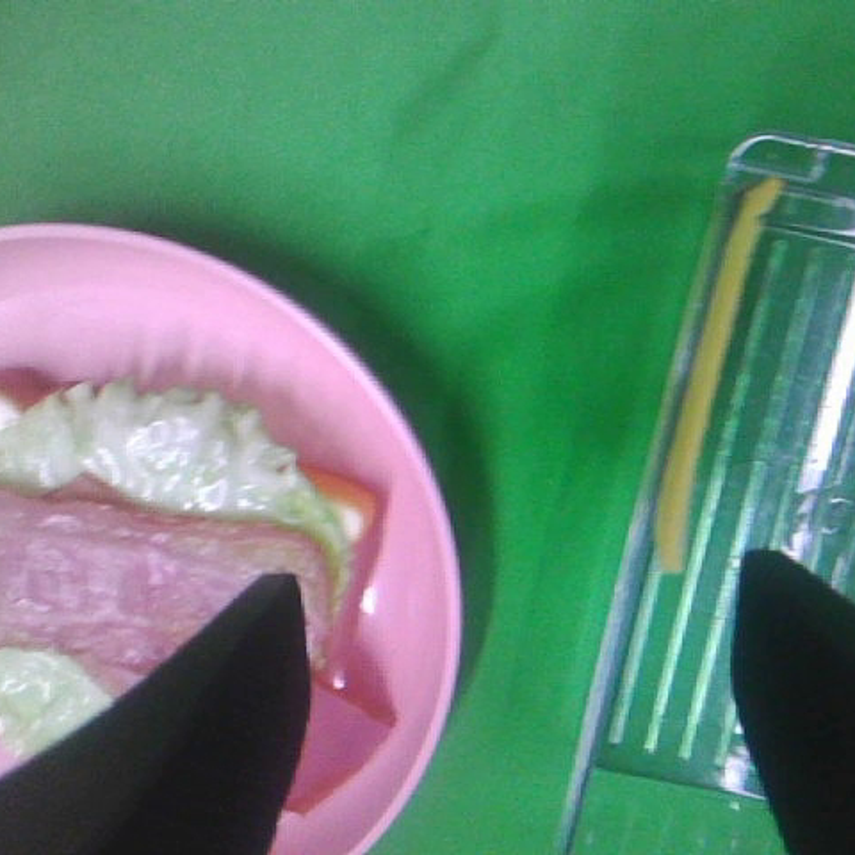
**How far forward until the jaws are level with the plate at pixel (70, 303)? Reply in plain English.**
Along the gripper's pointing direction, the plate at pixel (70, 303) lies ahead of the fingertips by 15.3 centimeters.

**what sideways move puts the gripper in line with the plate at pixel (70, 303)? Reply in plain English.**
Lining my fingers up with the plate at pixel (70, 303) takes a sideways move of 12.2 centimeters to the left.

